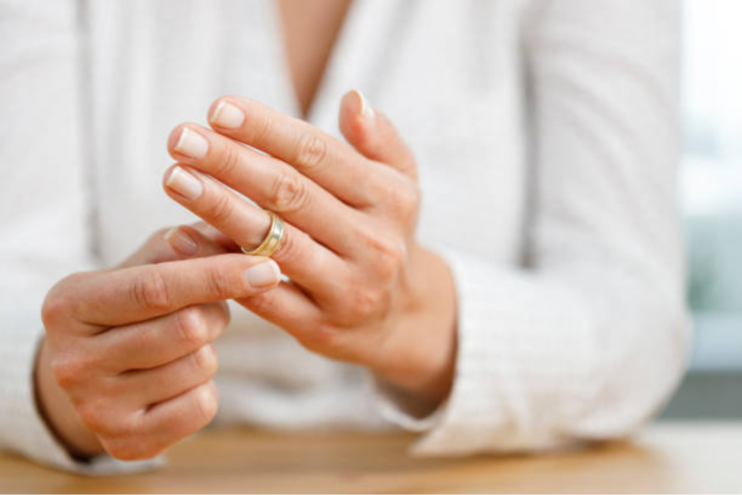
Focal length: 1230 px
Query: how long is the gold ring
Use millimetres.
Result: Approximately 20 mm
